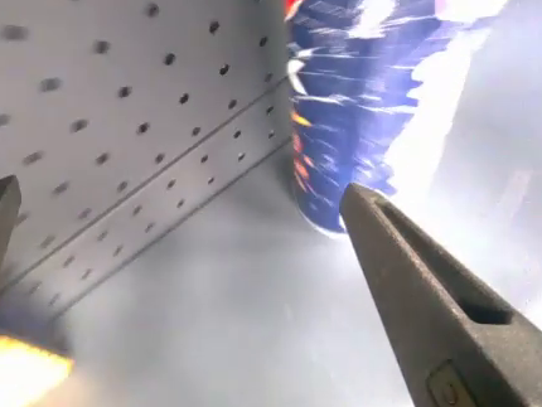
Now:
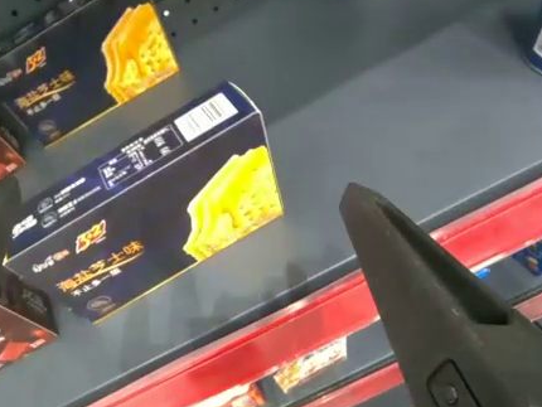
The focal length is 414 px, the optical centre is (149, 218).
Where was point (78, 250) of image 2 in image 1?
out of view
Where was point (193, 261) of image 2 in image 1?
out of view
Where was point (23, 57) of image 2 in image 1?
out of view
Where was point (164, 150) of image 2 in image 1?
out of view
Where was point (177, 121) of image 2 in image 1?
out of view
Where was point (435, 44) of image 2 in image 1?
hidden
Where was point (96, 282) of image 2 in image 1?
out of view
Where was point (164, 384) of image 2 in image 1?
out of view
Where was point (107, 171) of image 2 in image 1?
out of view
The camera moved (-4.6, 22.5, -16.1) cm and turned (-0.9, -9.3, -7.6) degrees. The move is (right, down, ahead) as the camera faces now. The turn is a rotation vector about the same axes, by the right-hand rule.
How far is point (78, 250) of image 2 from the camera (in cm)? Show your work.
Same point in image 1: out of view, so can't triangulate
Depth ≈ 24.0 cm
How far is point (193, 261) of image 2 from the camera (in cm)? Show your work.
Same point in image 1: out of view, so can't triangulate
Depth ≈ 29.9 cm
